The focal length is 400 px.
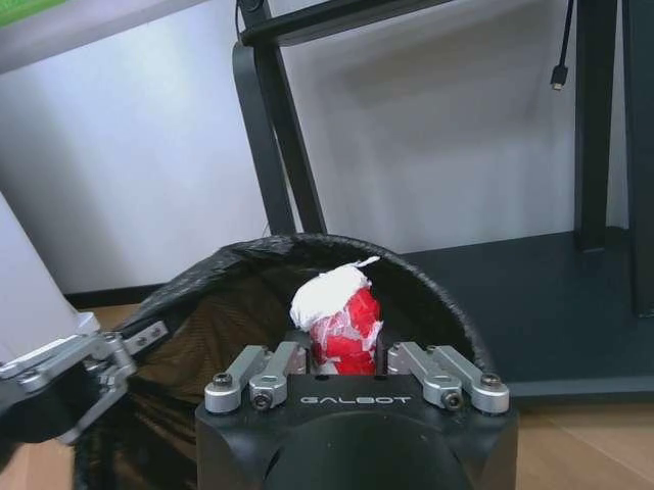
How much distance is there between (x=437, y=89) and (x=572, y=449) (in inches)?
25.57

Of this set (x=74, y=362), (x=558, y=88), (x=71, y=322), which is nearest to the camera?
(x=74, y=362)

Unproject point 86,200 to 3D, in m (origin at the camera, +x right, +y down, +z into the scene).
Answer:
(-0.658, -0.133, 1.113)

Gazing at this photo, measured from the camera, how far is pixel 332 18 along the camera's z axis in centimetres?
51.6

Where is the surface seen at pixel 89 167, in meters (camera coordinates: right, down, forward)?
(-0.620, -0.215, 1.062)

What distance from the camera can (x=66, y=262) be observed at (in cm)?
124.2

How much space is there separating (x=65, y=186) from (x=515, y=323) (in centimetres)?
116.2

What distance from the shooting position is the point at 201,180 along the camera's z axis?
3.297 ft

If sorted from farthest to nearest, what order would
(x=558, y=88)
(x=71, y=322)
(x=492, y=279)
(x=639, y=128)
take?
(x=71, y=322), (x=492, y=279), (x=558, y=88), (x=639, y=128)

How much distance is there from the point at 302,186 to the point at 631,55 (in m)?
0.532

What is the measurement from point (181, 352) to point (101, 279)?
112.2cm

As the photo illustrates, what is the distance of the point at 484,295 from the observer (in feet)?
2.356

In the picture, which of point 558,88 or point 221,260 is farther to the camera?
point 558,88

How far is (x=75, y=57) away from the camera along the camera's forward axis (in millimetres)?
927

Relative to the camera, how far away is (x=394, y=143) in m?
0.858

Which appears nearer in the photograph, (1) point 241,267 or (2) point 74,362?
(2) point 74,362

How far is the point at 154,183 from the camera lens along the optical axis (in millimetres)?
1039

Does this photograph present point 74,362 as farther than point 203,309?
No

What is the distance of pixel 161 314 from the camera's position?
10.61 inches

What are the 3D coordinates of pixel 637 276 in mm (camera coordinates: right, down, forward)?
(446, 40, 560)

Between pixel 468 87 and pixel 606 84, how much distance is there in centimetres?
23.0

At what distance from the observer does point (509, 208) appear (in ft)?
2.843

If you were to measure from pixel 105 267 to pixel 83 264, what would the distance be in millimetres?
80
